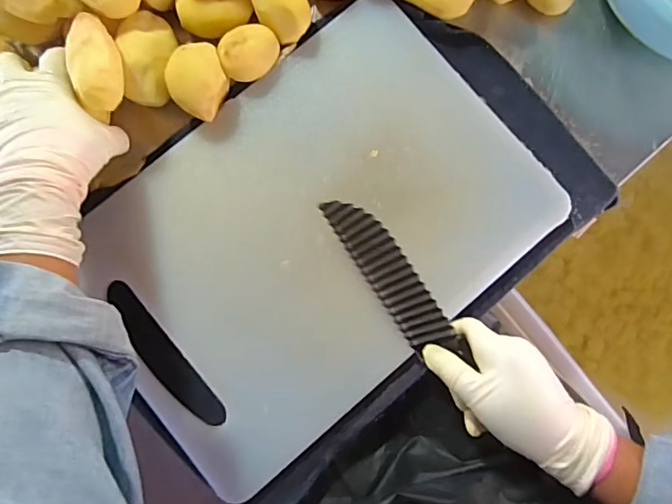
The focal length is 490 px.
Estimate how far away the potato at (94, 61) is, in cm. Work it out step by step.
Edges: (75, 16), (110, 121)
Actual span ≈ 8.8 cm
Span in the image = √((110 - 75)² + (121 - 16)²) = 111 px
Depth = focal length × actual span / span in the image = 490 × 8.8 / 111 = 38.8 cm
